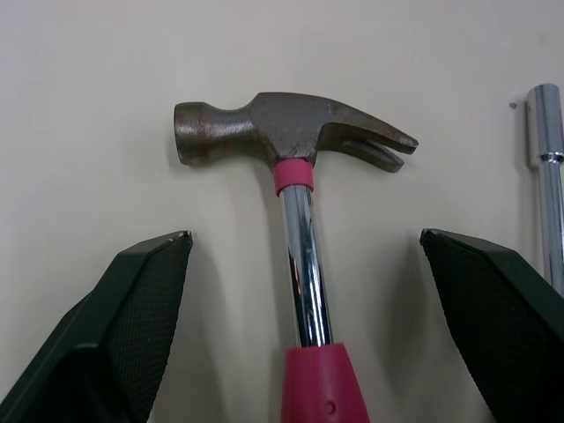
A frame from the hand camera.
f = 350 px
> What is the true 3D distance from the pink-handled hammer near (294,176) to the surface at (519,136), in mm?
Roughly 90 mm
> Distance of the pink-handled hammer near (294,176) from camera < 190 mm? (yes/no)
Yes
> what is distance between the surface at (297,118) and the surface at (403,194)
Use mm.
Roughly 43 mm
